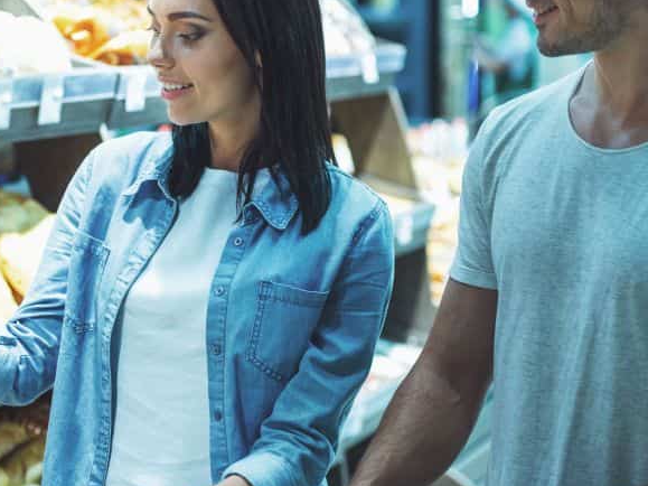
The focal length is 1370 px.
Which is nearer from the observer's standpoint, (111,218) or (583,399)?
(583,399)

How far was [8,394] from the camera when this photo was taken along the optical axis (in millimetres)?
2045

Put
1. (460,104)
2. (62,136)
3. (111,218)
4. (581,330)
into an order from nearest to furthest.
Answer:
(581,330), (111,218), (62,136), (460,104)

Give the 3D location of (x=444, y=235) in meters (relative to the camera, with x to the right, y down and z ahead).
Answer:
(0.40, -0.02, 4.59)

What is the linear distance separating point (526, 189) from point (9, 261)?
1496mm

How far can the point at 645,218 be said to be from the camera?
1600 mm

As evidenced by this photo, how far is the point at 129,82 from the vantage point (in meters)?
2.95

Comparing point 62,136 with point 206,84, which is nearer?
point 206,84

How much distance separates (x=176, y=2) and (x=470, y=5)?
9.52 metres

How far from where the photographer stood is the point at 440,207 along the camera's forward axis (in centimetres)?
466

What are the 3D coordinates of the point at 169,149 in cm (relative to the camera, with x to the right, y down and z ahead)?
(-23, -14, 200)

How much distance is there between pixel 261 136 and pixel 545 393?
55cm

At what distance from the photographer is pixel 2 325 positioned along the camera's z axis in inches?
80.8

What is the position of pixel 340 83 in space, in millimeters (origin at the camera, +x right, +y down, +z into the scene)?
(47, -451, 3873)

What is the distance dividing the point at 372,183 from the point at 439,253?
33 cm

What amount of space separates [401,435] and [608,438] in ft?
0.88

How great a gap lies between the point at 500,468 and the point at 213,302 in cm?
44

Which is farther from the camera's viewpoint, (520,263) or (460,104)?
(460,104)

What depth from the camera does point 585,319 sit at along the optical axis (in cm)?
165

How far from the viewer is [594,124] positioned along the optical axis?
1.70 m

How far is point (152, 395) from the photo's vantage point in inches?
74.9

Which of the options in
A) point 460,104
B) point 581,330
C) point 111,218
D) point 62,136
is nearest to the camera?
point 581,330

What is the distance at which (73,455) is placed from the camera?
196 centimetres
